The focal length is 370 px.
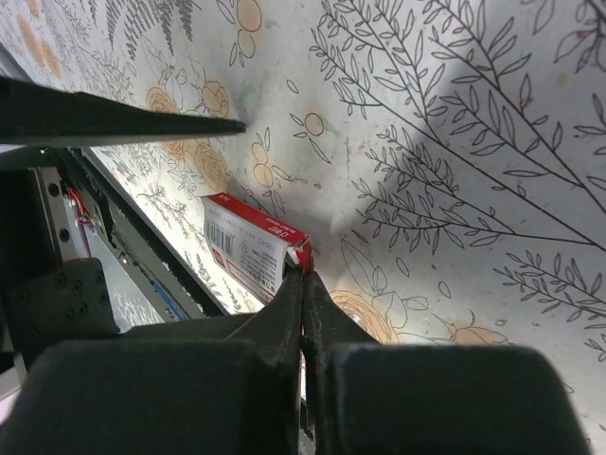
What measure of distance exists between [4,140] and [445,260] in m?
0.134

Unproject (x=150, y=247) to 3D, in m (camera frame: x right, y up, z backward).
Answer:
(-0.140, -0.014, -0.331)

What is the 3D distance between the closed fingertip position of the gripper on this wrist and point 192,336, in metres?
0.055

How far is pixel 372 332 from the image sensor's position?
0.156m

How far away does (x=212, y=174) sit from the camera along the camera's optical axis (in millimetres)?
191

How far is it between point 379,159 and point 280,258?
0.053m

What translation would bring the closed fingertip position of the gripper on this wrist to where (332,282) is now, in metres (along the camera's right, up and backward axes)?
(0.012, -0.003, -0.011)

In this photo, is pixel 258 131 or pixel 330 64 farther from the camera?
pixel 258 131

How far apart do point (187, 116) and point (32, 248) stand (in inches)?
3.71

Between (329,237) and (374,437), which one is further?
(329,237)

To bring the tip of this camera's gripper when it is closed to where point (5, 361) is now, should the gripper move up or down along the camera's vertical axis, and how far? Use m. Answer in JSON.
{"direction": "down", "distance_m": 0.031}

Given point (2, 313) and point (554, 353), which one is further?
point (2, 313)

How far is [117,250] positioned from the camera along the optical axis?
0.413m

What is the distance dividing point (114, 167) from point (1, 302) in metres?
0.197

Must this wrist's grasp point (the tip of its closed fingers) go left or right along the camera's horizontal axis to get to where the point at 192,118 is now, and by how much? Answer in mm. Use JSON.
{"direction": "left", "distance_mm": 41}

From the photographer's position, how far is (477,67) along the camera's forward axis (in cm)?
8.3

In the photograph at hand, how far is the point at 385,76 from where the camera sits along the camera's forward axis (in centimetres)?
9.9

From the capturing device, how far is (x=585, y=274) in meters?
0.087

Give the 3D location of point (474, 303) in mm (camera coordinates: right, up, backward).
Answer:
(51, -22, -113)

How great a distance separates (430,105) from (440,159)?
1.4 centimetres

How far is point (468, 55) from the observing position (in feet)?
0.273

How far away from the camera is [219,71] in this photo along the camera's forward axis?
14.9cm

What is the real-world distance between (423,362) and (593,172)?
71mm

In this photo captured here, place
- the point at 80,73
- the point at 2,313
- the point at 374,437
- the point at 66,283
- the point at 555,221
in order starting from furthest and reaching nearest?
the point at 80,73, the point at 66,283, the point at 2,313, the point at 555,221, the point at 374,437

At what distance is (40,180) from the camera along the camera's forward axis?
15.8 centimetres

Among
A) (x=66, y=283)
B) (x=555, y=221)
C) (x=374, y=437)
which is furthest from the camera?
(x=66, y=283)

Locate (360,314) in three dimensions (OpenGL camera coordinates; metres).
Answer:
(0.023, -0.035, -0.156)
